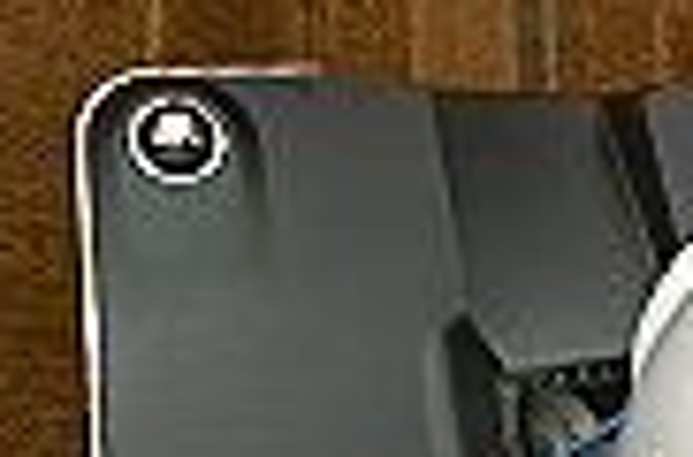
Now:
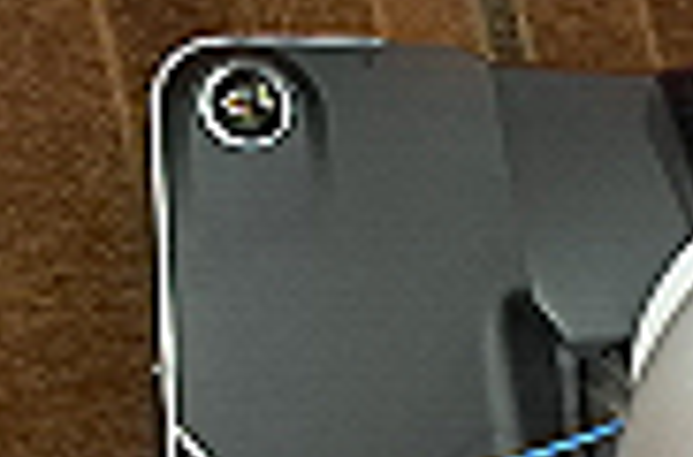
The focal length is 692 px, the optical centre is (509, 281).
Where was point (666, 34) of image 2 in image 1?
hidden
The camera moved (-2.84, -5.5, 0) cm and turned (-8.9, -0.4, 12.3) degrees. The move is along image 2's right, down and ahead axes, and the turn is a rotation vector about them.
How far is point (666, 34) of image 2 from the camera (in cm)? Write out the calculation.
In image 1: hidden, so can't triangulate
Depth ≈ 90.3 cm
